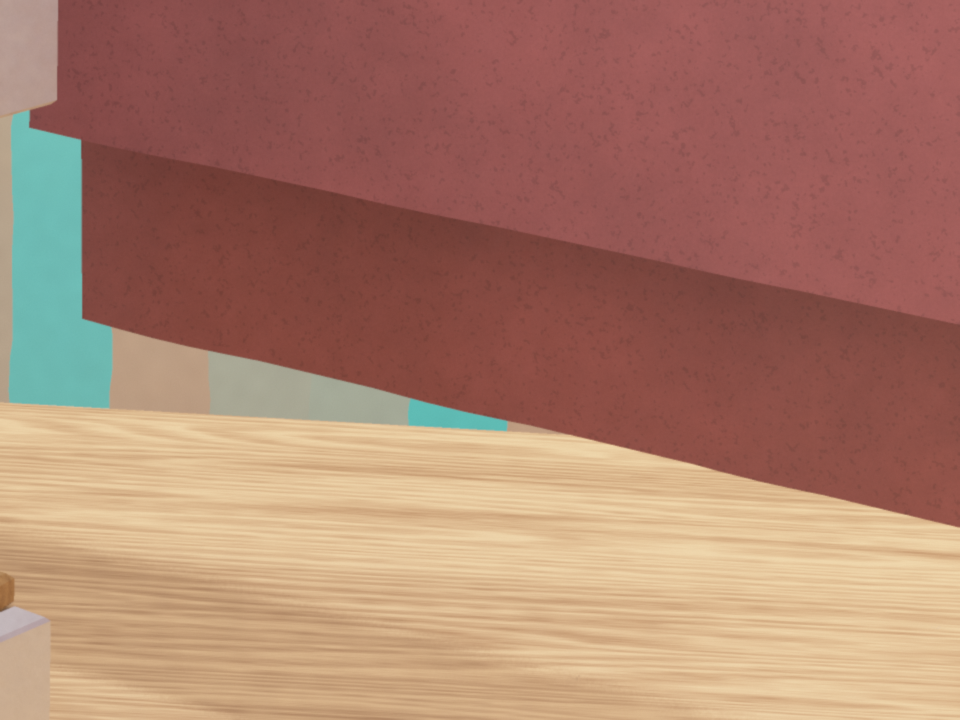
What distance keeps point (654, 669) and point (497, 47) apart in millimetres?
295

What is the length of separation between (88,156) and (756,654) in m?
0.289

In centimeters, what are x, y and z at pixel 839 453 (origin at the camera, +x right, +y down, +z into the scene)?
(9.4, 2.4, 98.5)

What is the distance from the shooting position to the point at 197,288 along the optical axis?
1.071 m

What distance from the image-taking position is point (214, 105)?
40.18 inches

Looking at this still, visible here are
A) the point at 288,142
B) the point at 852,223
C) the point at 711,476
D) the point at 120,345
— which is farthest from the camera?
the point at 120,345

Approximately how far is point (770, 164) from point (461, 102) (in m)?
0.089

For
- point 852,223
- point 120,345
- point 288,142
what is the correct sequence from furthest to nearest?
point 120,345 > point 288,142 > point 852,223

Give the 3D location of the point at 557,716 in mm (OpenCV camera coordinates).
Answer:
(24, 110, 1165)

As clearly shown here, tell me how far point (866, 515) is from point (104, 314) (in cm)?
35.4

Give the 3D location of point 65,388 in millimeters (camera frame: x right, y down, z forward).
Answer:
(-180, 12, 1637)

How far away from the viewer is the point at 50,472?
1339 millimetres

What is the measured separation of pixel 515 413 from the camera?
103.1 centimetres

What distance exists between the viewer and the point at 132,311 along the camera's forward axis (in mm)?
1085

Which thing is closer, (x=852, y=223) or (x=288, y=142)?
(x=852, y=223)

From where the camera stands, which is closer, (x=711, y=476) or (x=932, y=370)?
(x=932, y=370)

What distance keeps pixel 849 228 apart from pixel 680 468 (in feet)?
1.452

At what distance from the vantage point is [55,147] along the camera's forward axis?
5.252 ft

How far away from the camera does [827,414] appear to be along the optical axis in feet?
3.227

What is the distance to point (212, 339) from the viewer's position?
1074 mm

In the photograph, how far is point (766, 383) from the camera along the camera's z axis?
3.244 feet

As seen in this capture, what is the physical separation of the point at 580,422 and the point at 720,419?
0.043 meters

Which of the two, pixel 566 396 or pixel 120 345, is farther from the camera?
pixel 120 345
